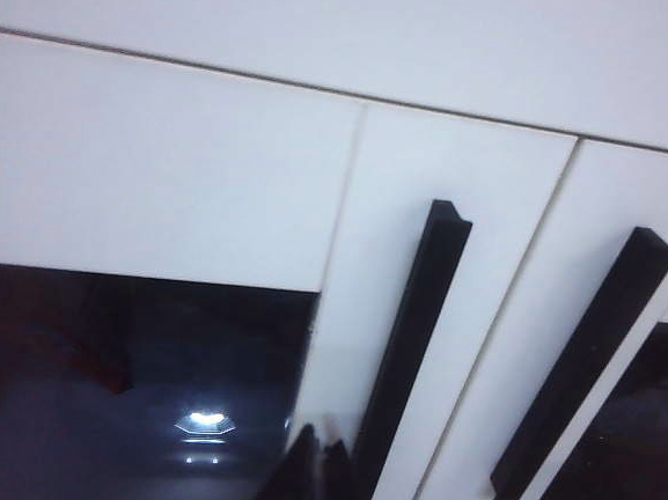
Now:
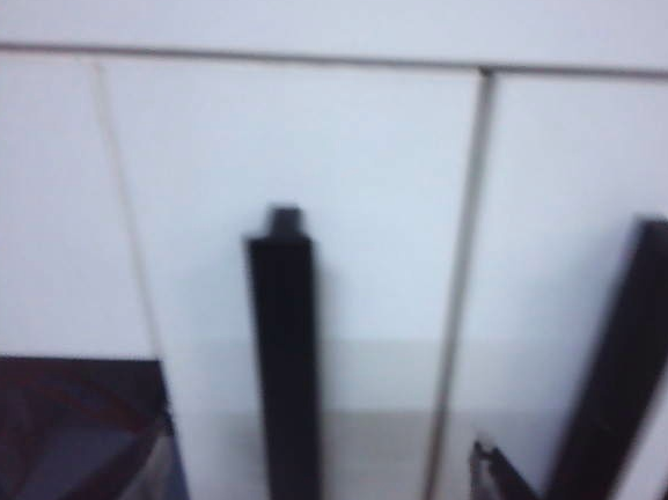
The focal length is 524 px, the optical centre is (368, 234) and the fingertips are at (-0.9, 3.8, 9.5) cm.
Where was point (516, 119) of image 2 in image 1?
[587, 166]
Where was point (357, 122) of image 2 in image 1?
[502, 155]
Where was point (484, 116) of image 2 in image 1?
[570, 163]
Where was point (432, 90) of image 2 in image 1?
[548, 144]
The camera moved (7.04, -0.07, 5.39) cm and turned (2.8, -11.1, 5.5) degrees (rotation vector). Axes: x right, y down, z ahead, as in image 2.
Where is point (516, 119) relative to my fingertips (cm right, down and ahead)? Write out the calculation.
Match in image 1: (587, 166)
Lens distortion: small
Corrected for the turn = (587, 166) rotated by (-2.8, 11.1, -5.5) degrees = (709, 158)
Shift in x = 709 - 516 = 193 px
Pixels from centre = 709 - 368 = 341 px
Depth = (focal length * move right - pixels from centre * move ahead) / shift = (524 * 7.04 - 341 * 5.39) / 193 = (3688.96 - 1837.99) / 193 = 1850.97 / 193 = 9.6 cm
Right of the camera = (x - centre x) * depth / focal length = (516 - 368) * 9.6 / 524 = 2.7 cm
Down from the camera = (y - centre y) * depth / focal length = (119 - 234) * 9.6 / 524 = -2.1 cm
Offset = (right, down, depth) - fingertips = (2.7, -2.1, 9.6) - (-0.9, 3.8, 9.5) = (3.6, -5.9, 0.1) cm
If I closed now, would that point be between the fingertips? no
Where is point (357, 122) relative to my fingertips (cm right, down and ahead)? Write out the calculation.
Match in image 1: (502, 155)
Lens distortion: small
Corrected for the turn = (502, 155) rotated by (-2.8, 11.1, -5.5) degrees = (608, 158)
Shift in x = 608 - 357 = 251 px
Pixels from centre = 608 - 368 = 240 px
Depth = (focal length * move right - pixels from centre * move ahead) / shift = (524 * 7.04 - 240 * 5.39) / 251 = (3688.96 - 1293.6) / 251 = 2395.36 / 251 = 9.5 cm
Right of the camera = (x - centre x) * depth / focal length = (357 - 368) * 9.5 / 524 = -0.2 cm
Down from the camera = (y - centre y) * depth / focal length = (122 - 234) * 9.5 / 524 = -2.0 cm
Offset = (right, down, depth) - fingertips = (-0.2, -2.0, 9.5) - (-0.9, 3.8, 9.5) = (0.7, -5.8, 0.0) cm
If I closed now, would that point be between the fingertips? no
